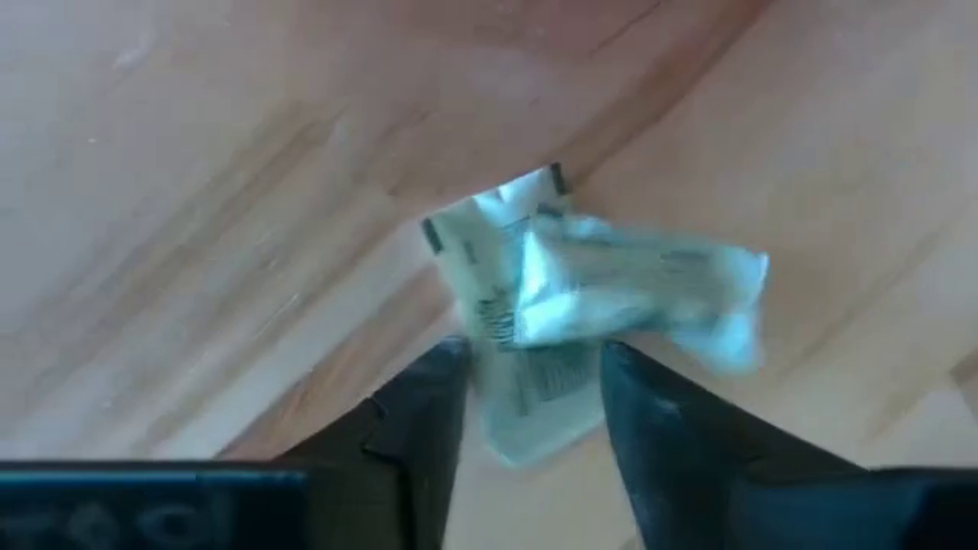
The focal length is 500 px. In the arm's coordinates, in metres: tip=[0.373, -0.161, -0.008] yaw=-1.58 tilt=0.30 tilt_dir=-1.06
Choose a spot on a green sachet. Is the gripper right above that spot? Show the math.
Green sachet: pixel (526, 405)
Where the gripper would land: (538, 366)
Gap right in the picture: about -0.006 m
Gap up in the picture: about -0.004 m
Picture right, in the arm's axes = (cos(yaw), sin(yaw)) = (cos(-1.58), sin(-1.58)) = (-0.009, -1.000)
Picture up, in the arm's axes = (-sin(yaw), cos(yaw)) = (1.000, -0.009)
Move = gap right * picture right + gap up * picture up = -0.006 * (-0.009, -1.000) + (-0.004) * (1.000, -0.009) = (-0.004, 0.006) m
Target = tip + move = (0.373, -0.161) + (-0.004, 0.006) = (0.369, -0.155) m
Length of the move = sqrt((-0.004)^2 + 0.006^2) = 0.007 m
Lined up (within 0.02 m)? 0.007 < 0.02, so yes
